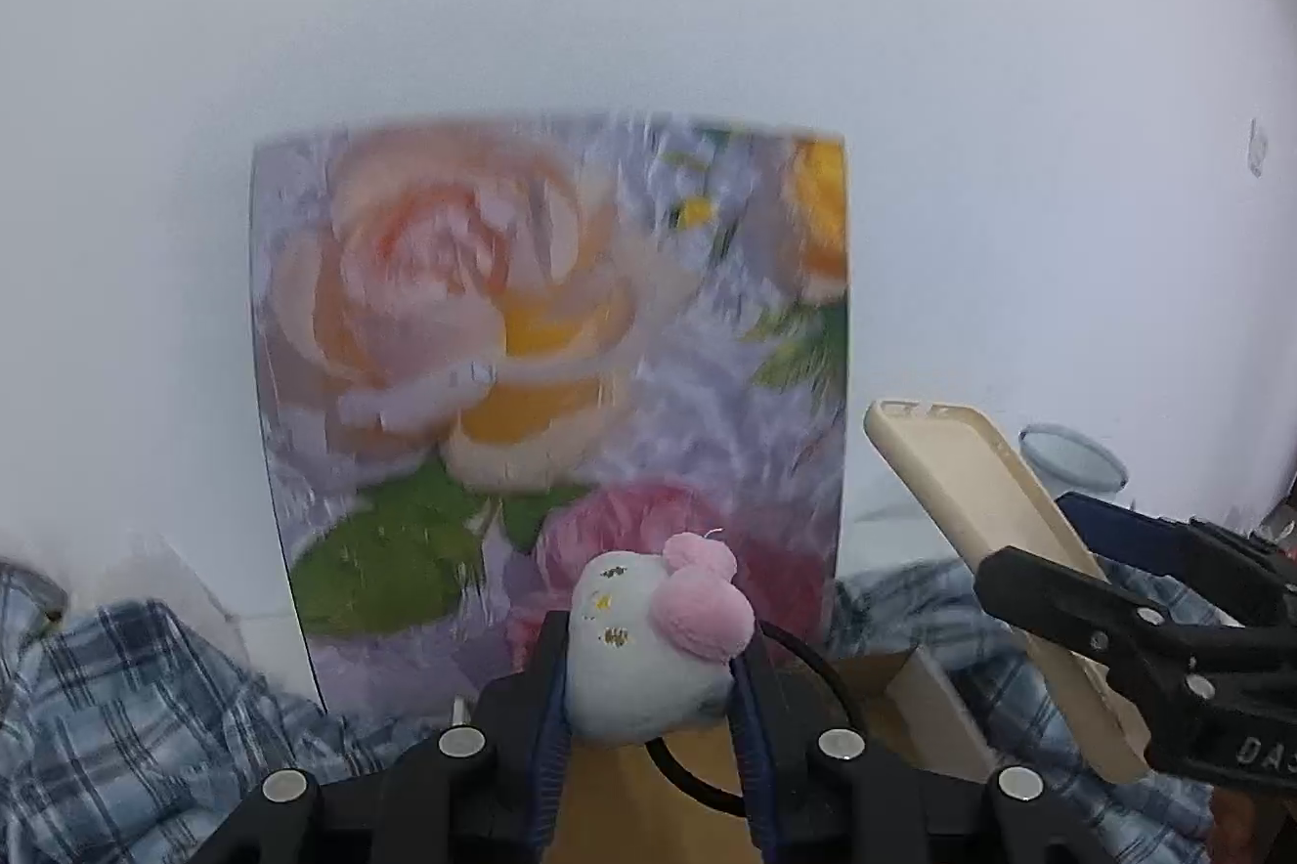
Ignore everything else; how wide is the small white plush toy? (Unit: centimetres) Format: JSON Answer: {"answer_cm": 3.1}
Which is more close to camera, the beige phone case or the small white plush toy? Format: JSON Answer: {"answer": "small white plush toy"}
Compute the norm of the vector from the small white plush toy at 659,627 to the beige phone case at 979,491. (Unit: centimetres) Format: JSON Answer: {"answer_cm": 13.8}
